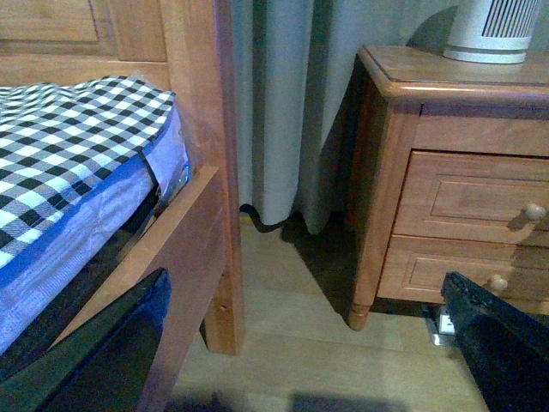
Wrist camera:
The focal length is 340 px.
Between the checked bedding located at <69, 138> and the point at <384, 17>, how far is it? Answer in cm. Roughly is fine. Roughly 67 cm in a straight line.
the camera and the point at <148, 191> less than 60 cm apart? Yes
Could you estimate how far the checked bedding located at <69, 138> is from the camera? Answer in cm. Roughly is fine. 26 cm from the camera.
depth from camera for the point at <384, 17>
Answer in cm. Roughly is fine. It's about 69 cm away.
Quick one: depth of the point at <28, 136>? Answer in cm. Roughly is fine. About 25 cm.
